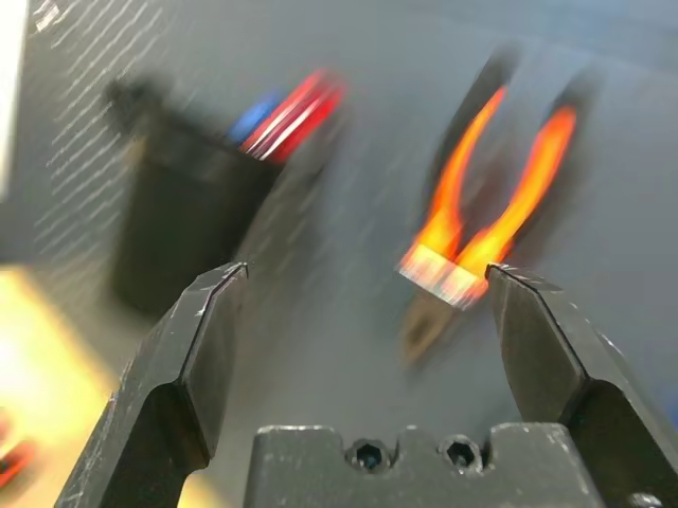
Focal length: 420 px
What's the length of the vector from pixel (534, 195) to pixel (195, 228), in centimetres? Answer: They're about 16.3 centimetres apart.
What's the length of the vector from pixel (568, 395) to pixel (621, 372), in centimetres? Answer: They're about 1.0 centimetres apart.
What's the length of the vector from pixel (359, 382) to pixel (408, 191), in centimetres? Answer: They're about 12.4 centimetres apart.
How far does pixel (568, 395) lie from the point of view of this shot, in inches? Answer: Maybe 3.2 inches.
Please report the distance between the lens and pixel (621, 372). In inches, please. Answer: Estimated at 3.0 inches.
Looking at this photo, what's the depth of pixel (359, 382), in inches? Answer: Somewhere near 10.6 inches.
